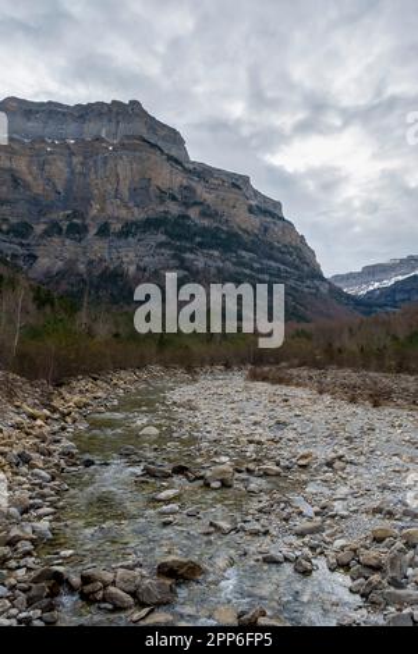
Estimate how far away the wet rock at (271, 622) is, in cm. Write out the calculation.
Opposite edges: (256, 624), (290, 624)
Real size ~ 37.8 cm
Size in the image = 290 - 256 = 34 px
Focal length ~ 500 px
Distance from the camera = focal length * real size / size in the image = 500 * 37.8 / 34 = 555.9 cm
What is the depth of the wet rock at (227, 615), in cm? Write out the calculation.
Opposite edges: (213, 615), (237, 615)
Real size ~ 28.0 cm
Size in the image = 237 - 213 = 24 px
Distance from the camera = focal length * real size / size in the image = 500 * 28.0 / 24 = 583.3 cm
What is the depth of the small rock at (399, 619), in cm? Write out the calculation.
Opposite edges: (386, 621), (413, 621)
Real size ~ 29.5 cm
Size in the image = 413 - 386 = 27 px
Distance from the camera = focal length * real size / size in the image = 500 * 29.5 / 27 = 546.3 cm
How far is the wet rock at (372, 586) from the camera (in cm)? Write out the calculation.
Opposite edges: (359, 594), (381, 579)
Real size ~ 33.6 cm
Size in the image = sqrt((381 - 359)**2 + (594 - 579)**2) = 27 px
Distance from the camera = focal length * real size / size in the image = 500 * 33.6 / 27 = 622.2 cm
